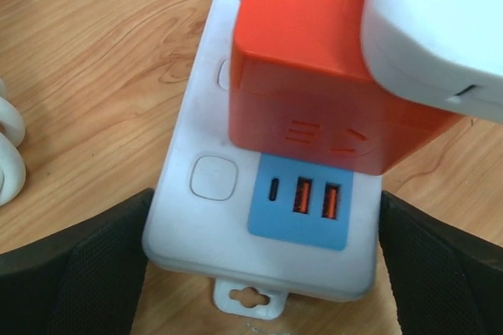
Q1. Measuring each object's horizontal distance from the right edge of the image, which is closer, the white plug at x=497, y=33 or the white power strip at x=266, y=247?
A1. The white plug.

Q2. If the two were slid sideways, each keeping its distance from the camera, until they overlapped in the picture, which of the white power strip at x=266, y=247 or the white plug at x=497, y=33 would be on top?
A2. The white plug.

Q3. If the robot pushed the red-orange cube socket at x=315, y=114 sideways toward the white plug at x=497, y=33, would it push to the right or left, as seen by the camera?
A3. Right.

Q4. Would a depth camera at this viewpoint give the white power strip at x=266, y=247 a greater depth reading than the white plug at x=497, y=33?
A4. Yes.

